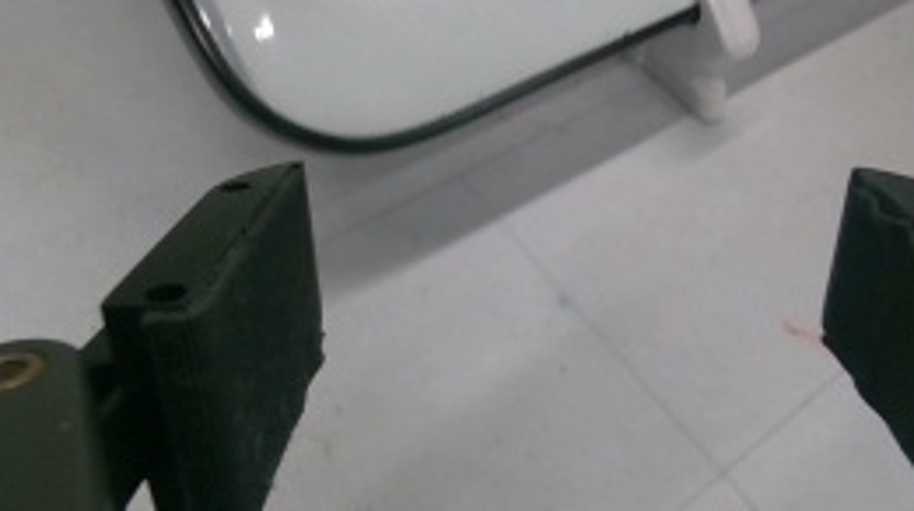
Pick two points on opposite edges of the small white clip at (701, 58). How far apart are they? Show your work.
Real span ≈ 3.2 cm
Edge pixels: (674, 94), (747, 0)
Span in the image = √((747 - 674)² + (94 - 0)²) = 119 px
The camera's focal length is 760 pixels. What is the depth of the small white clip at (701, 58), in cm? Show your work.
Distance = focal length · real span / span in the image = 760 · 3.2 / 119 = 20.4 cm
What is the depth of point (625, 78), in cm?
21.5
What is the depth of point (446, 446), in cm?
15.0
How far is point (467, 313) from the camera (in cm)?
16.7
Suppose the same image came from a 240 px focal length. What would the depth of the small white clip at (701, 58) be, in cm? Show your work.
Distance = focal length · real span / span in the image = 240 · 3.2 / 119 = 6.5 cm
